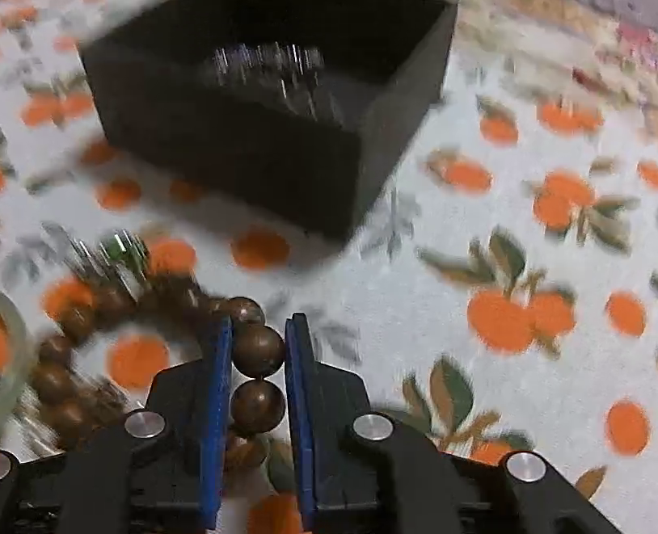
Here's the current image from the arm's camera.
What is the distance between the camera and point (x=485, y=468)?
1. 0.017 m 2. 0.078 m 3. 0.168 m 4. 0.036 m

2.

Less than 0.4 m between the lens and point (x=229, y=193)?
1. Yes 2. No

1.

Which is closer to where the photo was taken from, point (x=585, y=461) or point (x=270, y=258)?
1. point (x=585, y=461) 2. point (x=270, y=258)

1.

